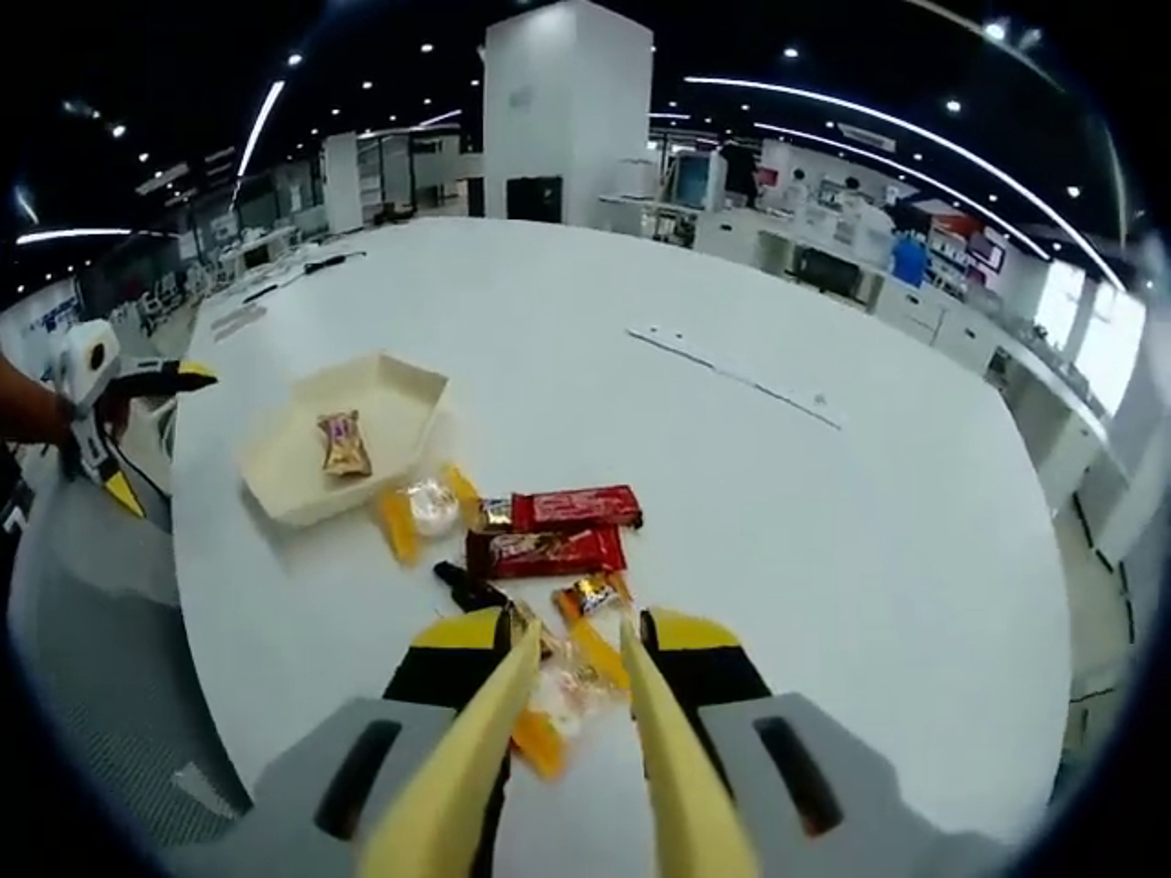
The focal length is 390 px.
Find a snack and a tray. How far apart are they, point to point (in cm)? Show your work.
Snack: pixel (498, 556), depth ≈ 22.2 cm
Tray: pixel (396, 394), depth ≈ 36.1 cm
Offset across the image ≈ 18.2 cm
Depth offset = 36.1 - 22.2 = 13.9 cm
Distance = √(offset across the image² + depth offset²) = √(18.2² + 13.9²) = 22.9 cm
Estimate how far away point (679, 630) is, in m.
0.090
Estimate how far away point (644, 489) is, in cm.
28.5
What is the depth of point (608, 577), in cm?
22.1
